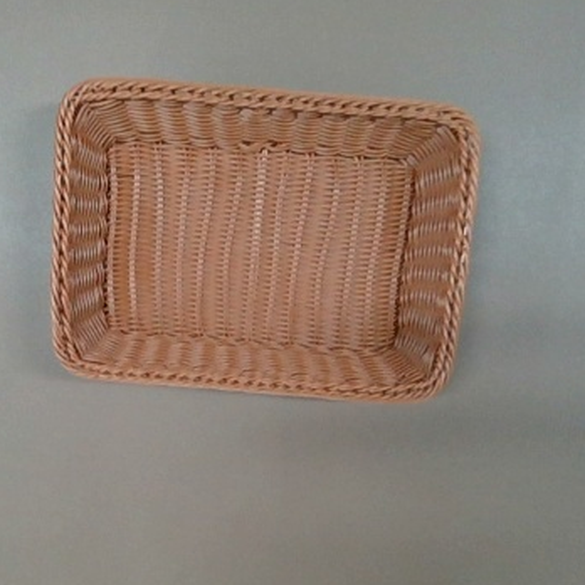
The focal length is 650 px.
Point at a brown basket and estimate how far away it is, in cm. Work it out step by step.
Position in the image: (256, 241)
Endpoints: (54, 224), (467, 257)
Apparent size = sqrt((467 - 54)**2 + (257 - 224)**2) = 414 px
Actual size ~ 34.2 cm
Distance = focal length * actual size / apparent size = 650 * 34.2 / 414 = 53.7 cm
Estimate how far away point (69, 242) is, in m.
0.547
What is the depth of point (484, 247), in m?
0.597
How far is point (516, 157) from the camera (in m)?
0.581
